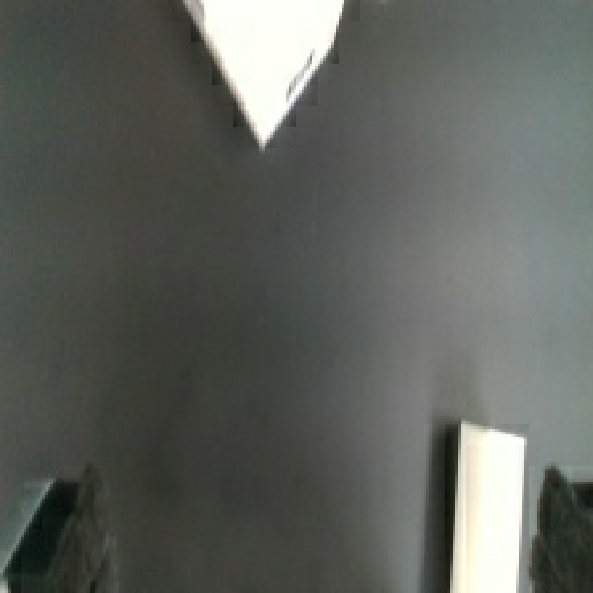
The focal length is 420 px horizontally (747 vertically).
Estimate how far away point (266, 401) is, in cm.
23.3
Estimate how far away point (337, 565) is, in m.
0.233
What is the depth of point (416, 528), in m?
0.240
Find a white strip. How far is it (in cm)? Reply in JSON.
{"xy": [491, 504], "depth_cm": 21.5}
